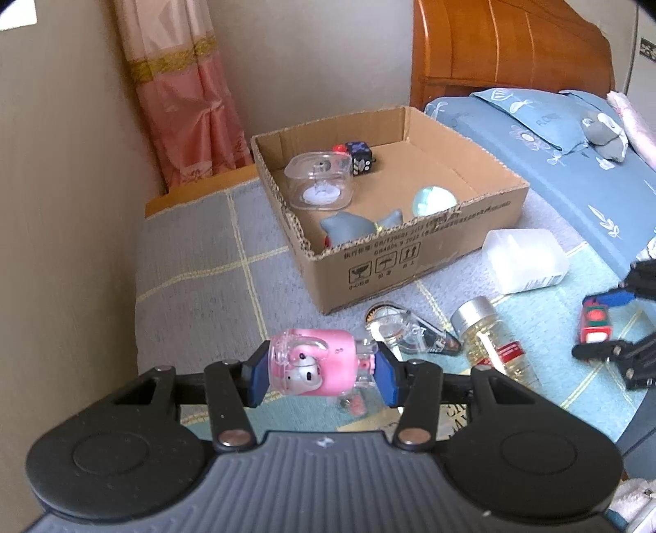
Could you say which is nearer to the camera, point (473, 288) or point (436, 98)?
point (473, 288)

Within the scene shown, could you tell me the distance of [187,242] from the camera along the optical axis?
0.34m

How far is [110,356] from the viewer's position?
0.972 feet

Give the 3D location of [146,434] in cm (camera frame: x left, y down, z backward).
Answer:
(4.1, 3.6, -5.4)

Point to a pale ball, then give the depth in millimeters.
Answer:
(435,201), 308 millimeters

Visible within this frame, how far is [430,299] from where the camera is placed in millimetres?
279

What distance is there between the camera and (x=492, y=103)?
873mm

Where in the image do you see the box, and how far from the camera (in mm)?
(414, 263), 271 mm

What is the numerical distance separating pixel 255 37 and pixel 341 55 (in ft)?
1.06

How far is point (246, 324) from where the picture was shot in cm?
27.2

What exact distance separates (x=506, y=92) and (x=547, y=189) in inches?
20.41

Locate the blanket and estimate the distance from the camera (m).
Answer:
(197, 263), 0.322 m

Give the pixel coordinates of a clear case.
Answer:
(320, 181)

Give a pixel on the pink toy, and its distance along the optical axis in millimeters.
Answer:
[312, 363], 127 millimeters

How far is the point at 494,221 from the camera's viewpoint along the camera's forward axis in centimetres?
28.0

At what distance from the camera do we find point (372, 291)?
276 millimetres

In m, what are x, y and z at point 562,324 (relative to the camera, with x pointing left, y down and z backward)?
(-0.248, 0.051, -0.245)

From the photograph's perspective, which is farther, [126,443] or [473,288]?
[473,288]

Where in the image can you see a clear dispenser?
(406, 332)

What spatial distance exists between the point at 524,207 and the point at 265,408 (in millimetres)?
415

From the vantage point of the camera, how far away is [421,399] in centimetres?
7.5

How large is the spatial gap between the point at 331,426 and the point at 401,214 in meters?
0.19
